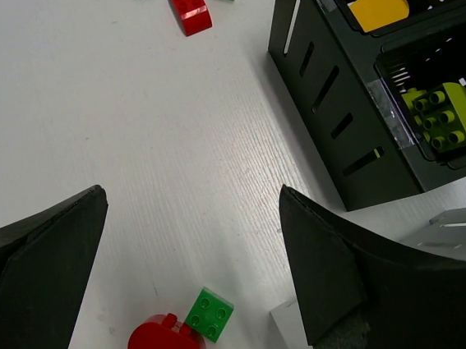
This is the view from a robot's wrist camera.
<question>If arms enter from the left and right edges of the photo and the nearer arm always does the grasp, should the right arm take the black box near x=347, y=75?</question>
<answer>yes</answer>
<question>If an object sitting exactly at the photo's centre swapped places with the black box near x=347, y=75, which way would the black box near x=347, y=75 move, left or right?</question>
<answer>left</answer>
